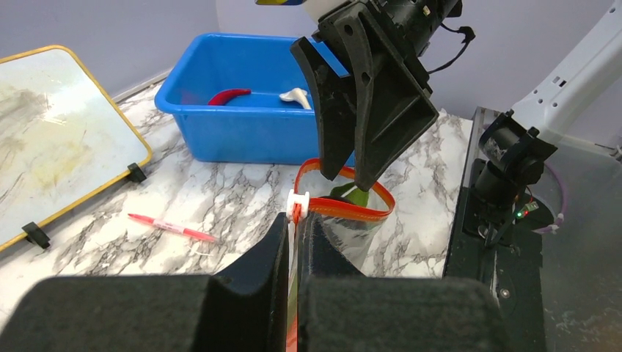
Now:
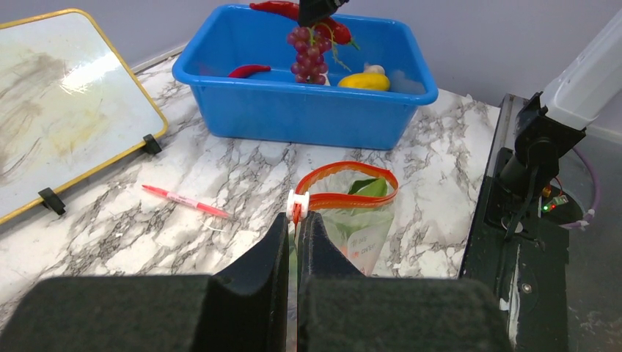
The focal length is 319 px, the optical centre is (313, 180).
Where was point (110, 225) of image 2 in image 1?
[96, 256]
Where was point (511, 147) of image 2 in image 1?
[484, 157]
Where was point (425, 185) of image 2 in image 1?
[405, 198]
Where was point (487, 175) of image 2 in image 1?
[463, 186]
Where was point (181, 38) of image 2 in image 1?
[163, 66]
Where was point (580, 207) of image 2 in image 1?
[551, 212]
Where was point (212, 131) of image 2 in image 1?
[196, 157]
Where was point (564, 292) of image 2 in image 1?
[540, 295]
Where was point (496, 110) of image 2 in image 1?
[469, 122]
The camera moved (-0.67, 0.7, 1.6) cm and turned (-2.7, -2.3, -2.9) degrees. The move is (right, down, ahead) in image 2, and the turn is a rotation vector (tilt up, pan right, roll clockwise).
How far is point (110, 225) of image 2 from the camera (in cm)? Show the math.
Match in image 1: (96, 256)
Lens distortion: small
Without the rotation = (96, 256) rotated by (2.7, 2.3, 2.9) degrees = (113, 228)
Disparity in x = 113 - 110 = 3 px, too small to triangulate
Depth by eye: about 40.9 cm
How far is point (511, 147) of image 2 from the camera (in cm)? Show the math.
Match in image 1: (484, 157)
Lens distortion: small
Without the rotation = (484, 157) rotated by (2.7, 2.3, 2.9) degrees = (503, 150)
Disparity in x = 503 - 511 = -8 px, too small to triangulate
Depth by eye: about 59.0 cm
